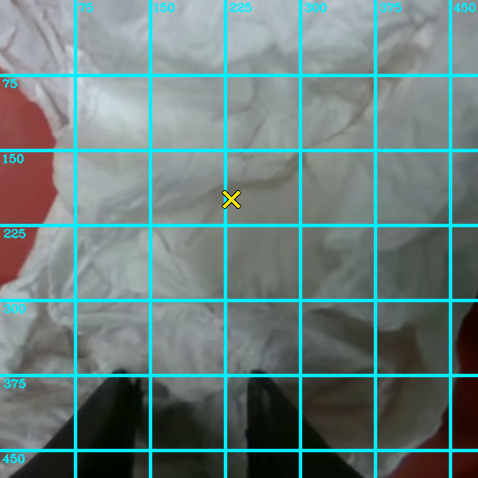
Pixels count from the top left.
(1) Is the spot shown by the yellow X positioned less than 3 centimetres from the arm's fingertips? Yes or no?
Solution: no
